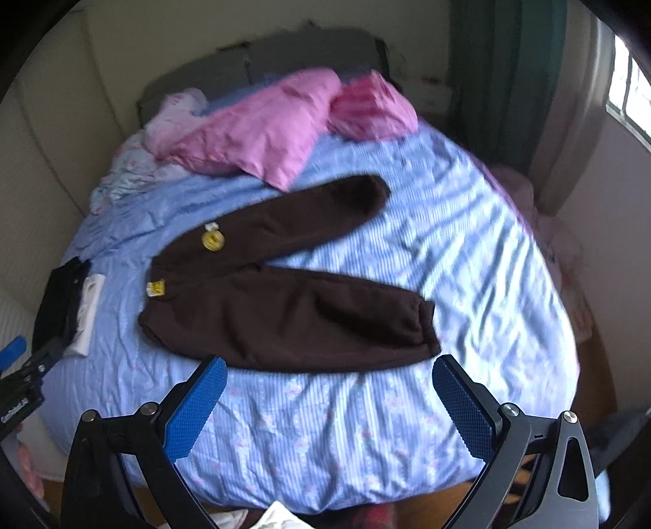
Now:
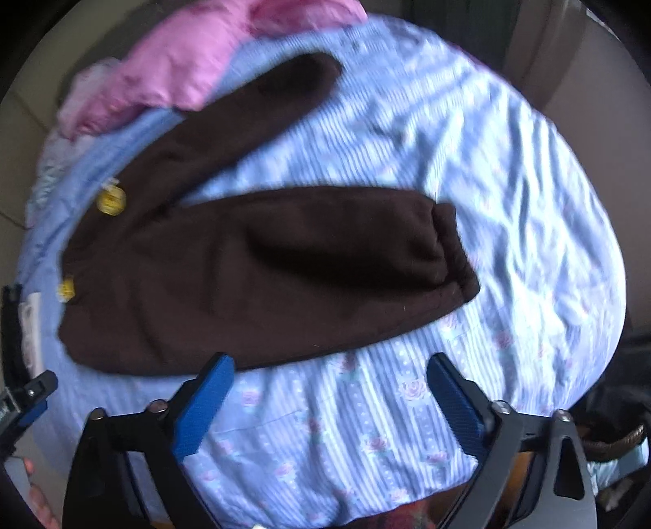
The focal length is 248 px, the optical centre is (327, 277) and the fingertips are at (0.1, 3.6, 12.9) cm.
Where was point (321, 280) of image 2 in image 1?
[352, 331]
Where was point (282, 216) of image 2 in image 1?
[338, 292]
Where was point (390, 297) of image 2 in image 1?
[388, 346]
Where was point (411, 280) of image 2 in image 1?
[400, 340]
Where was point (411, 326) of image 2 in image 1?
[397, 364]
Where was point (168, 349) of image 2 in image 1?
[250, 352]
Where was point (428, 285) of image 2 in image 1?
[410, 343]
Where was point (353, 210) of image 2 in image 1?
[377, 297]
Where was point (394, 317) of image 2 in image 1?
[388, 357]
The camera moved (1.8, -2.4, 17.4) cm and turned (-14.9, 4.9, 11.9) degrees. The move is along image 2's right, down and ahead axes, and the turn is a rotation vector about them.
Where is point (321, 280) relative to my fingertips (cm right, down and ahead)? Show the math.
In image 1: (352, 331)
Lens distortion: too large to triangulate
Depth ≈ 21.4 cm
Right of the camera = (x − centre x) × depth ÷ focal length = (321 − 327) × 21.4 ÷ 248 = -0.5 cm
Down from the camera = (y − centre y) × depth ÷ focal length = (280 − 277) × 21.4 ÷ 248 = 0.3 cm
From the fingertips = (right, down, depth) − fingertips = (-0.5, 0.3, 21.4) − (0.1, 3.6, 12.9) = (-0.6, -3.3, 8.5) cm
Between the fingers? no
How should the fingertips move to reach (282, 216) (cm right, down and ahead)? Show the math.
In image 1: (338, 292)
Lens distortion: small
With the camera's turn undone = (338, 292) rotated by (14.9, -4.9, -11.9) degrees = (313, 227)
Shift in x = 313 − 282 = 31 px
Pixels from centre = 313 − 327 = -14 px
Depth = (focal length × move right − pixels from centre × move ahead) ÷ shift = (248 × 1.8 − (-14) × 17.4) ÷ 31 = (446.4 − (-243.6)) ÷ 31 = 690 ÷ 31 = 22.3 cm
Right of the camera ≈ -4.2 cm
Down from the camera ≈ -5.7 cm
From the fingertips = (right, down, depth) − fingertips = (-4.2, -5.7, 22.3) − (0.1, 3.6, 12.9) = (-4.3, -9.3, 9.4) cm
Between the fingers? no
